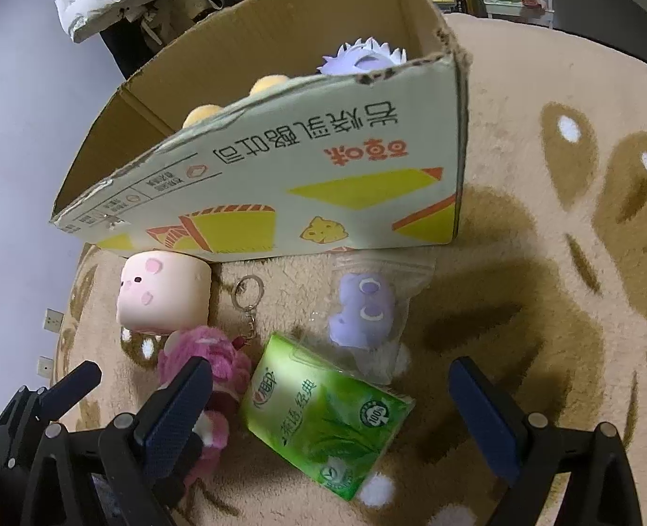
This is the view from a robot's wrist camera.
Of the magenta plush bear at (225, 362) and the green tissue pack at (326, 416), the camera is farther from the magenta plush bear.
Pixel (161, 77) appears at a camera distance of 6.9 inches.
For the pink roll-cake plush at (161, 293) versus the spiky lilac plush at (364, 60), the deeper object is the pink roll-cake plush.
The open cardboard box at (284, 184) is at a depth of 4.0 inches.
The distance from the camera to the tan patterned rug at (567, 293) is 4.2 inches.
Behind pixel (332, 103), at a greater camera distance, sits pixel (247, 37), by 3.5 inches.
